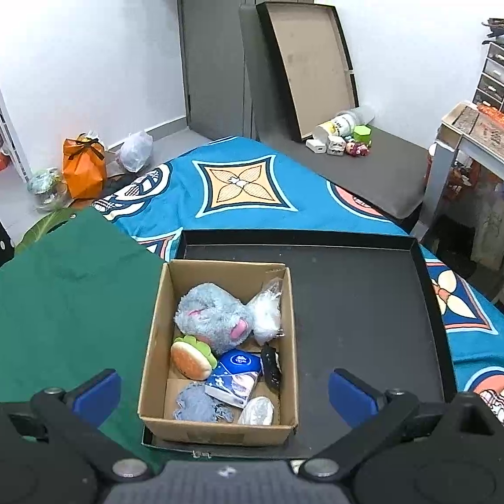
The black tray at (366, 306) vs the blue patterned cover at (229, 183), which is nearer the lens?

The black tray

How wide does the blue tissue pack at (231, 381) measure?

About 2.0 in

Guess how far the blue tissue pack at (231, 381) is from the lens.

About 14.7 in

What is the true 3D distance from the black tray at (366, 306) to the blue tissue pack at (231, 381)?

About 9.9 in

